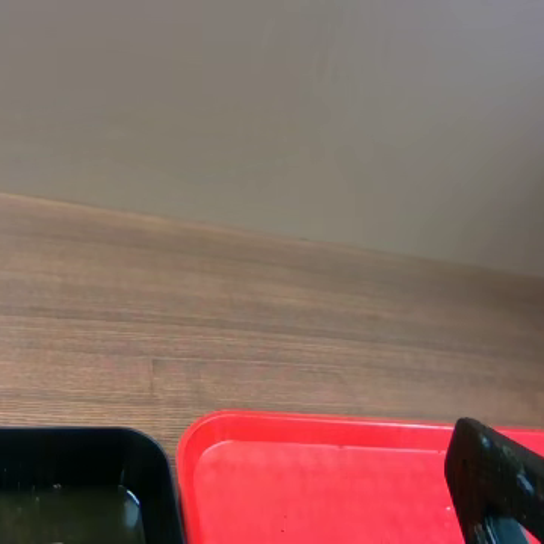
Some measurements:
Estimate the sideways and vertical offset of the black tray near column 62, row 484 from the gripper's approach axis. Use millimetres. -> Shift 76 millimetres to the left and 149 millimetres down.
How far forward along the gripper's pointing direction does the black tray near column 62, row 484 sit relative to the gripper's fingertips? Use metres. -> 0.118 metres in the pointing direction.
